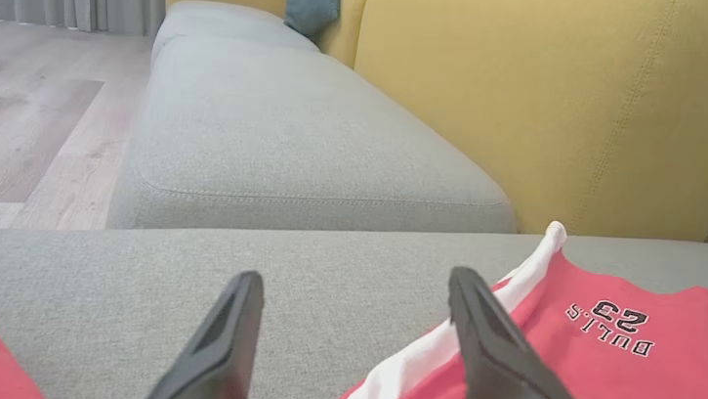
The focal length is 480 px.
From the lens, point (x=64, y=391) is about 224 mm away.
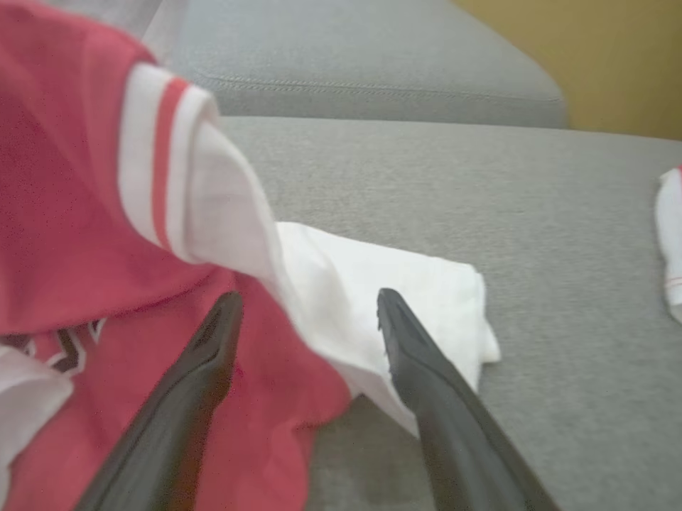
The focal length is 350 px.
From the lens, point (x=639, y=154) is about 300 mm away.
